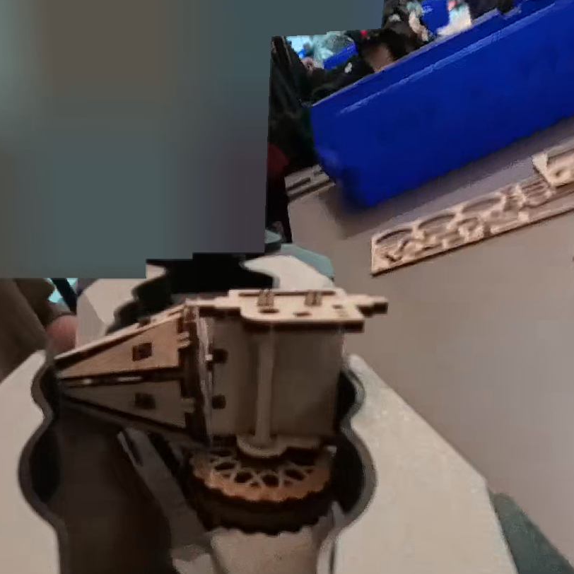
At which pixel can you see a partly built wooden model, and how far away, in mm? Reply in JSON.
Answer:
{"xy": [226, 377], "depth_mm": 118}

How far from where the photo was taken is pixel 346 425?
0.341 ft

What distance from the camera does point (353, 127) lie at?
2.140 ft

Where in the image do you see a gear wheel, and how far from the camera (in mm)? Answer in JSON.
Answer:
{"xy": [256, 480], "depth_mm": 115}

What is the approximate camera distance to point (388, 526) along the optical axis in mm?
80

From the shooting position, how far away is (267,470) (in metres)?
0.117

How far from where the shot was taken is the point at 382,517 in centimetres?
8.2

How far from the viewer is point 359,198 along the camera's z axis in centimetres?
69.8

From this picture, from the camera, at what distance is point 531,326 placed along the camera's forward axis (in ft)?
1.138

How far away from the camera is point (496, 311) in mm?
376
